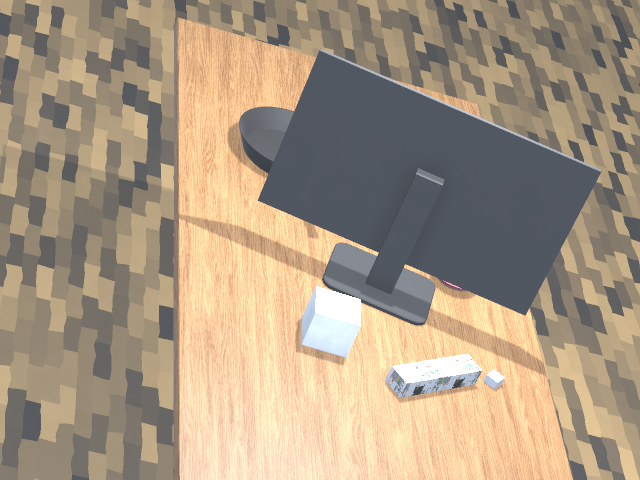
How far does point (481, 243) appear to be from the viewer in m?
3.62

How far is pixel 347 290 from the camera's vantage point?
11.958 ft

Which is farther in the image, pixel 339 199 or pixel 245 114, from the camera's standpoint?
pixel 245 114

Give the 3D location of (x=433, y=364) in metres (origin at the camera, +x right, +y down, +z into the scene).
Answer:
(0.212, 0.232, 3.497)

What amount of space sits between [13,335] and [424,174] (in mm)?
1280

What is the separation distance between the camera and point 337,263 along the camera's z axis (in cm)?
370.9

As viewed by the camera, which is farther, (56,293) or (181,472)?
(56,293)

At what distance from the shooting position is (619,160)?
20.422 ft

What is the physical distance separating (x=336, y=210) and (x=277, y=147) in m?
0.40

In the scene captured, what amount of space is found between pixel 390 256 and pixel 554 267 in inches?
76.71

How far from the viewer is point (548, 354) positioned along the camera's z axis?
512.5 cm

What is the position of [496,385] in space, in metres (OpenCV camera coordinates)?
(0.335, 0.276, 3.564)

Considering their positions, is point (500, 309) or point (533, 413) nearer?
point (533, 413)

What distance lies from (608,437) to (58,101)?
1.78m

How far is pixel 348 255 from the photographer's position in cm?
374.7

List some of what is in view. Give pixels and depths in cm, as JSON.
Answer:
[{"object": "block", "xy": [494, 379], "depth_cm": 356.2}, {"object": "monitor", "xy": [421, 193], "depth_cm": 356.3}]

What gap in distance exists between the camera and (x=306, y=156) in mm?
3603

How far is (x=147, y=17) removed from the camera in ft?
19.23
